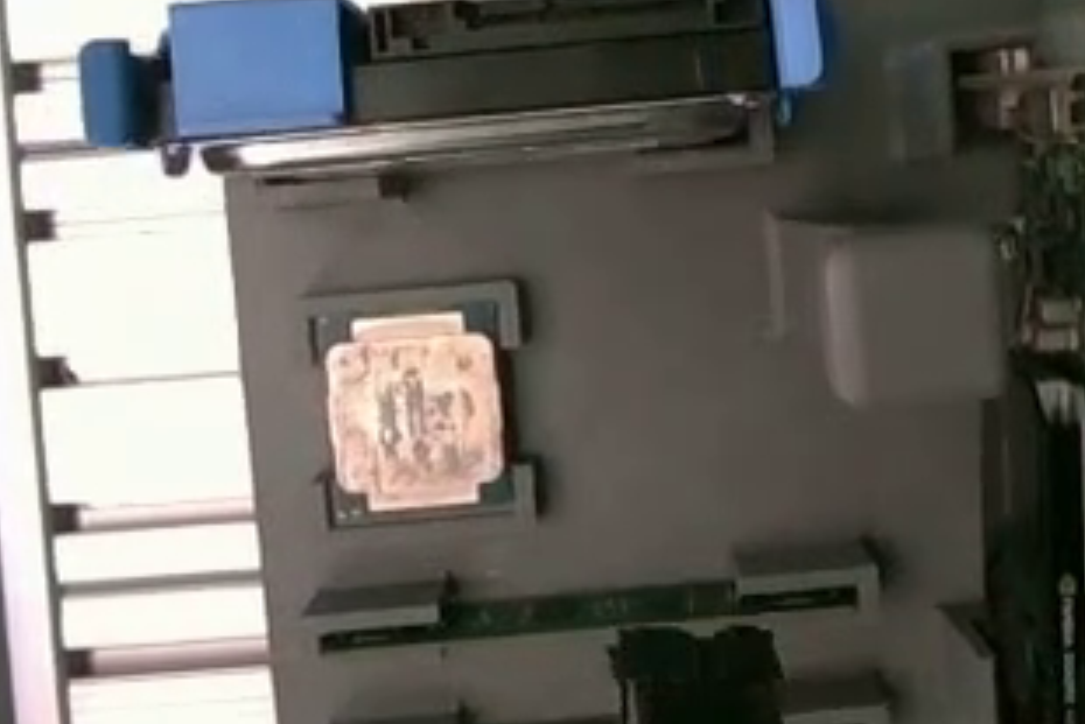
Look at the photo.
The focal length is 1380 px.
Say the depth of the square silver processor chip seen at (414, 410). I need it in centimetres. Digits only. 34.9
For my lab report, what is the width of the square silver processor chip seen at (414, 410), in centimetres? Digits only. 4.3
